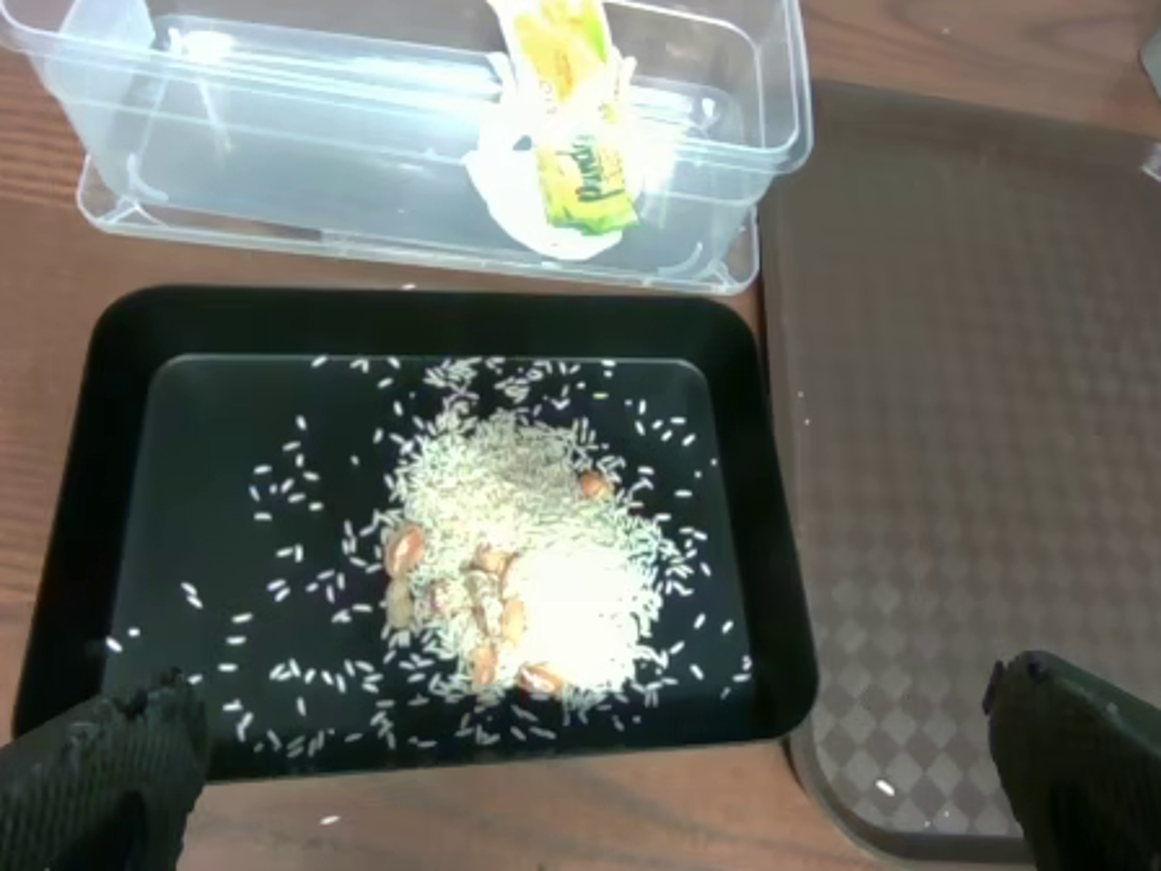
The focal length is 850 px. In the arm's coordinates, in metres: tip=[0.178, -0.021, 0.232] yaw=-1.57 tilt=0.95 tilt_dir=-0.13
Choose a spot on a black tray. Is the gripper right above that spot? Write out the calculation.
Black tray: pixel (206, 387)
Spot straight below the gripper: (463, 800)
Gap right in the picture: about -0.122 m
Gap up in the picture: about 0.159 m
Picture right, in the arm's axes = (cos(yaw), sin(yaw)) = (cos(-1.57), sin(-1.57)) = (0.001, -1.000)
Picture up, in the arm's axes = (-sin(yaw), cos(yaw)) = (1.000, 0.001)
Move = gap right * picture right + gap up * picture up = -0.122 * (0.001, -1.000) + 0.159 * (1.000, 0.001) = (0.159, 0.122) m
Target = tip + move = (0.178, -0.021) + (0.159, 0.122) = (0.337, 0.101) m
Distance to move = sqrt(0.159^2 + 0.122^2) = 0.200 m
Lined up (within 0.02 m)? 0.200 >= 0.02, so no
